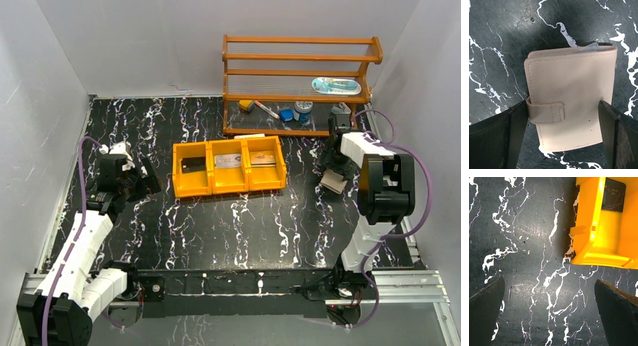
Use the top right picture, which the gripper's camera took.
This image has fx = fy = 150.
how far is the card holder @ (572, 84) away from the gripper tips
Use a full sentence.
Right now, the card holder @ (572, 84) is 2.8 centimetres from the gripper tips.

